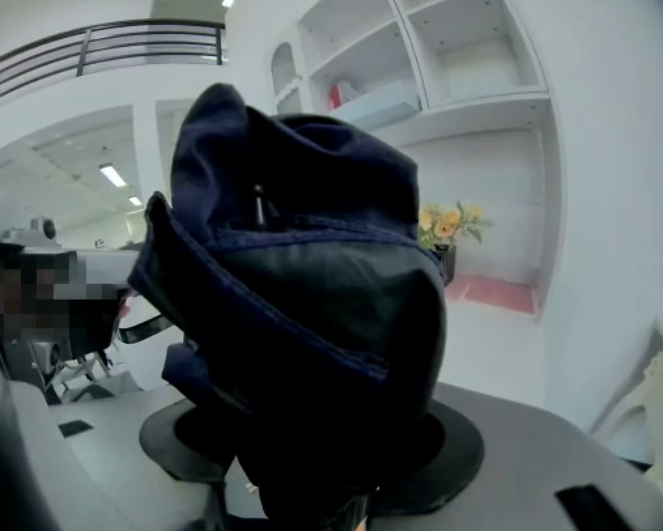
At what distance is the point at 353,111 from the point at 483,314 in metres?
0.628

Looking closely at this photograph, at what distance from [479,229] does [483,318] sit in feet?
0.709

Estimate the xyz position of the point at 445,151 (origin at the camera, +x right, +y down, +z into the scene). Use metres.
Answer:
(0.397, -0.395, 0.589)

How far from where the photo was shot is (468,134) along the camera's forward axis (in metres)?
0.514

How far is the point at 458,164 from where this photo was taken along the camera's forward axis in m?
0.575

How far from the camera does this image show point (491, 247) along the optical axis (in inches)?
22.70

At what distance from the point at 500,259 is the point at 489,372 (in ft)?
1.474

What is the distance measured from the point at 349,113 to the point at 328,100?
30.7 centimetres

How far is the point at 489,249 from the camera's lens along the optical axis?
22.86 inches

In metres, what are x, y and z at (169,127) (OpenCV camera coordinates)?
(-1.800, -1.595, 1.562)

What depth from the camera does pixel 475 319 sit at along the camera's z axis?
0.422 metres

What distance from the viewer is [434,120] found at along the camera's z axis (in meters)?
0.445

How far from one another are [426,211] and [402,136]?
31.5cm

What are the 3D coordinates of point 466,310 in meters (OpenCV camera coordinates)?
(0.355, 0.116, 0.463)

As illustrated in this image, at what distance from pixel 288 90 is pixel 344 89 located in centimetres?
25.4

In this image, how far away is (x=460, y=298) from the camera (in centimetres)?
51.6

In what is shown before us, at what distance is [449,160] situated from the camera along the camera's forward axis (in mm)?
591

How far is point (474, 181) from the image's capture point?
1.828ft
